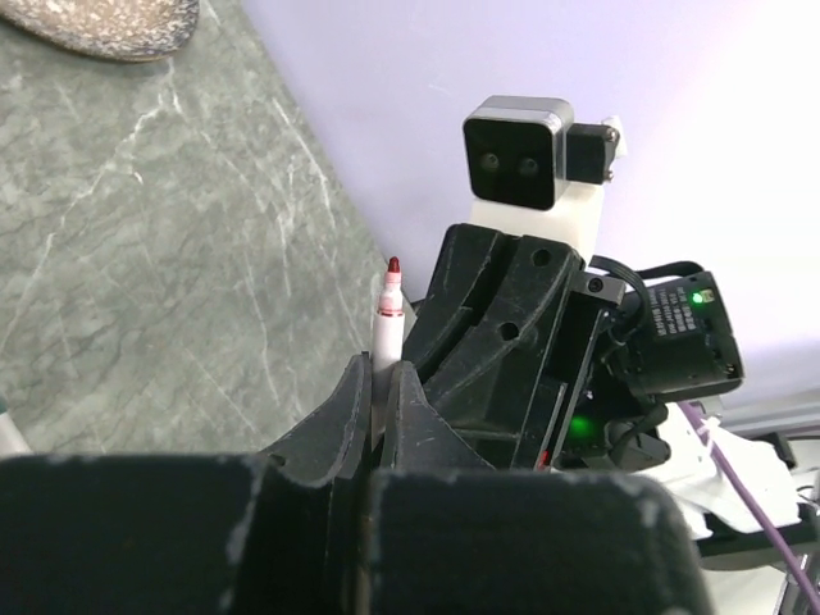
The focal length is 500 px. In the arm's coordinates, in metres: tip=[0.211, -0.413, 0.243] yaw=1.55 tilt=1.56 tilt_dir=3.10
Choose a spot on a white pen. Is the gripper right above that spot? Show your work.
White pen: pixel (388, 323)
Going straight down, the gripper lands at: (23, 497)
Error right in the picture ≈ -0.017 m, ignoring height (the point only appears right of the landing spot because of the viewpoint)
Error up in the picture ≈ 0.002 m
Picture right, in the arm's axes = (cos(yaw), sin(yaw)) = (cos(1.55), sin(1.55)) = (0.021, 1.000)
Picture up, in the arm's axes = (-sin(yaw), cos(yaw)) = (-1.000, 0.021)
Move = error right × picture right + error up × picture up = -0.017 × (0.021, 1.000) + 0.002 × (-1.000, 0.021) = (-0.002, -0.017) m
Goal = tip + move = (0.211, -0.413) + (-0.002, -0.017) = (0.209, -0.430) m
Distance to move = √((-0.002)² + (-0.017)²) = 0.017 m
Lined up (within 0.02 m)? 0.017 < 0.02, so yes
